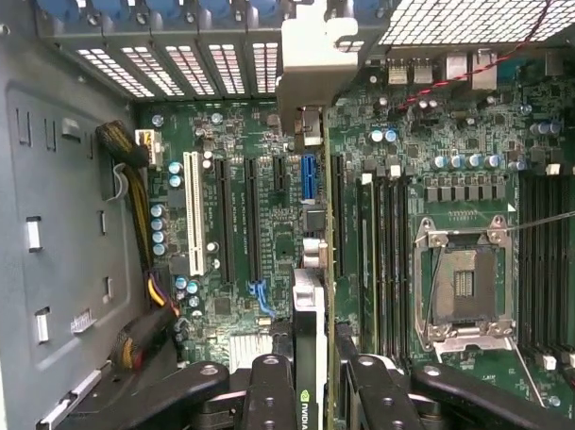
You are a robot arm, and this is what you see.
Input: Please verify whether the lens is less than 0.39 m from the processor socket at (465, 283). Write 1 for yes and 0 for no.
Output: 1
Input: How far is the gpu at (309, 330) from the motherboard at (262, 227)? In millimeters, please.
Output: 148 mm
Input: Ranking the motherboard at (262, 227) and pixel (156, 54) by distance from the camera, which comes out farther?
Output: the motherboard at (262, 227)
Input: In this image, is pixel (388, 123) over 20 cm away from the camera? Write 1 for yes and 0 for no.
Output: 1
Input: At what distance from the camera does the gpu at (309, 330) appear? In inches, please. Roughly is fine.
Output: 5 in
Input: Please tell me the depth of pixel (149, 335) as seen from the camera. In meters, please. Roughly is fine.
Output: 0.21 m
